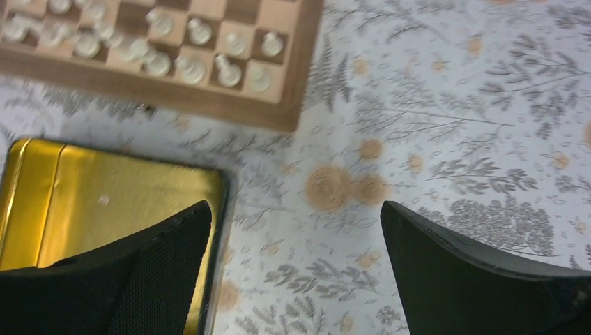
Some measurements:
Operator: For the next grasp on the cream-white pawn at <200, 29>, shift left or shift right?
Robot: left
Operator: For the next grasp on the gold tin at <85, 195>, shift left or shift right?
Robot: left
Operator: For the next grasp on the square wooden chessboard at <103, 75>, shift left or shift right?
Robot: left
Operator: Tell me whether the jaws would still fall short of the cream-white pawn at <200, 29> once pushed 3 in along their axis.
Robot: yes
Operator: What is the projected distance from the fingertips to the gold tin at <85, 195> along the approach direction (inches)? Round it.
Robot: 3 in
